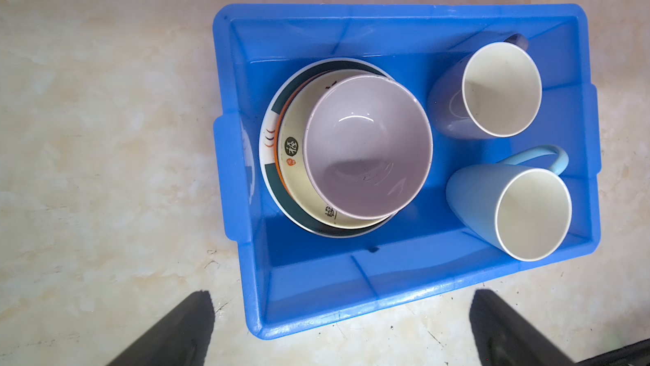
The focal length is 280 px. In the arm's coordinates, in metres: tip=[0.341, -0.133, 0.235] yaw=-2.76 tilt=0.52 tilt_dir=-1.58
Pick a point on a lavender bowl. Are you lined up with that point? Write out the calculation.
Lavender bowl: pixel (367, 145)
Where the gripper would land: (294, 210)
Gap right in the picture ≈ 0.072 m
Gap up in the picture ≈ 0.062 m
Picture right, in the arm's axes = (cos(yaw), sin(yaw)) = (cos(-2.76), sin(-2.76)) = (-0.928, -0.372)
Picture up, in the arm's axes = (-sin(yaw), cos(yaw)) = (0.372, -0.928)
Move = gap right · picture right + gap up · picture up = 0.072 · (-0.928, -0.372) + 0.062 · (0.372, -0.928) = (-0.044, -0.084) m
New position = tip + move = (0.341, -0.133) + (-0.044, -0.084) = (0.297, -0.217) m
Length of the move = √((-0.044)² + (-0.084)²) = 0.095 m
Lined up (within 0.02 m)? 0.095 ≥ 0.02, so no
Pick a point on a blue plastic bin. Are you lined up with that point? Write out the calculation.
Blue plastic bin: pixel (325, 303)
Where the gripper would land: (294, 210)
Gap right in the picture ≈ 0.022 m
Gap up in the picture ≈ -0.066 m
Picture right, in the arm's axes = (cos(yaw), sin(yaw)) = (cos(-2.76), sin(-2.76)) = (-0.928, -0.372)
Picture up, in the arm's axes = (-sin(yaw), cos(yaw)) = (0.372, -0.928)
Move = gap right · picture right + gap up · picture up = 0.022 · (-0.928, -0.372) + (-0.066) · (0.372, -0.928) = (-0.045, 0.053) m
New position = tip + move = (0.341, -0.133) + (-0.045, 0.053) = (0.296, -0.080) m
Length of the move = √((-0.045)² + 0.053²) = 0.070 m
Lined up (within 0.02 m)? 0.070 ≥ 0.02, so no
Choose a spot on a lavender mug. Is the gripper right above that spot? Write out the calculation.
Lavender mug: pixel (501, 88)
Where the gripper would land: (294, 210)
Gap right in the picture ≈ 0.233 m
Gap up in the picture ≈ 0.123 m
Picture right, in the arm's axes = (cos(yaw), sin(yaw)) = (cos(-2.76), sin(-2.76)) = (-0.928, -0.372)
Picture up, in the arm's axes = (-sin(yaw), cos(yaw)) = (0.372, -0.928)
Move = gap right · picture right + gap up · picture up = 0.233 · (-0.928, -0.372) + 0.123 · (0.372, -0.928) = (-0.170, -0.201) m
New position = tip + move = (0.341, -0.133) + (-0.170, -0.201) = (0.171, -0.334) m
Length of the move = √((-0.170)² + (-0.201)²) = 0.263 m
Lined up (within 0.02 m)? 0.263 ≥ 0.02, so no
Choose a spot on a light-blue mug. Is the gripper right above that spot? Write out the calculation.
Light-blue mug: pixel (532, 211)
Where the gripper would land: (294, 210)
Gap right in the picture ≈ 0.243 m
Gap up in the picture ≈ -0.003 m
Picture right, in the arm's axes = (cos(yaw), sin(yaw)) = (cos(-2.76), sin(-2.76)) = (-0.928, -0.372)
Picture up, in the arm's axes = (-sin(yaw), cos(yaw)) = (0.372, -0.928)
Move = gap right · picture right + gap up · picture up = 0.243 · (-0.928, -0.372) + (-0.003) · (0.372, -0.928) = (-0.227, -0.088) m
New position = tip + move = (0.341, -0.133) + (-0.227, -0.088) = (0.114, -0.221) m
Length of the move = √((-0.227)² + (-0.088)²) = 0.243 m
Lined up (within 0.02 m)? 0.243 ≥ 0.02, so no
